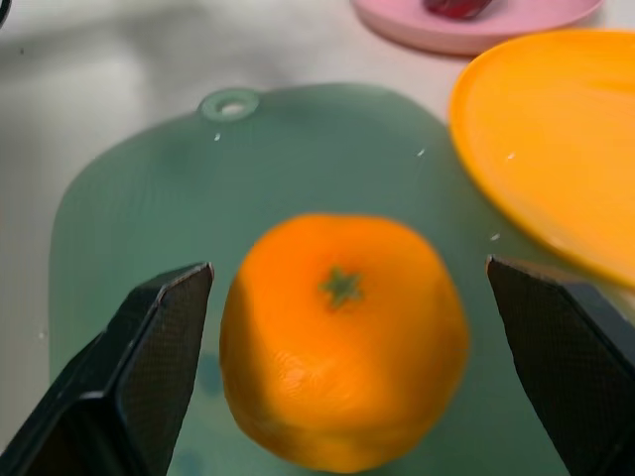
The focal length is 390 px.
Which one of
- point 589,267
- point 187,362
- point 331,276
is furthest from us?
point 589,267

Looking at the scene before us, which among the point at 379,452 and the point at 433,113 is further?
the point at 433,113

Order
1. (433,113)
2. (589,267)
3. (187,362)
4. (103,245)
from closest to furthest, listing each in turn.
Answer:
1. (187,362)
2. (589,267)
3. (103,245)
4. (433,113)

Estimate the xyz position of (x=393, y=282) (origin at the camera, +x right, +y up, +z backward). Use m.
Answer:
(0.020, -0.011, -0.099)

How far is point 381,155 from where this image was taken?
0.707 feet

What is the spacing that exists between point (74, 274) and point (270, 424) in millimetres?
142

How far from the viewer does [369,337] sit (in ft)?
0.295

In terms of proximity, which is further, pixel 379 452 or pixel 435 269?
pixel 435 269

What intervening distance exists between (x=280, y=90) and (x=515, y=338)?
21.9 cm

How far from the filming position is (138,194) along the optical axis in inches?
8.19

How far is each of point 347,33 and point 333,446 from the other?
0.969ft

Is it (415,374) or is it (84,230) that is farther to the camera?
(84,230)

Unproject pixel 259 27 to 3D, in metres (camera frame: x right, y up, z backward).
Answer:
(-0.043, 0.170, -0.313)

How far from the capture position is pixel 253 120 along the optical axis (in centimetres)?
23.9

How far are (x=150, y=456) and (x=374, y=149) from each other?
188 mm

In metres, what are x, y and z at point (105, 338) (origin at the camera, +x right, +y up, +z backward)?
(-0.033, -0.016, -0.063)

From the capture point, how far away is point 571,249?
0.530 ft

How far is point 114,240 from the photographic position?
191 mm

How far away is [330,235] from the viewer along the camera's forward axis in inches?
4.31

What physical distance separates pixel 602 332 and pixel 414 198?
0.139 meters

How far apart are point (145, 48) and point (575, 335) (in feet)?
1.101

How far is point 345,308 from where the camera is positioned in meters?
0.094

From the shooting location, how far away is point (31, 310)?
0.172 meters
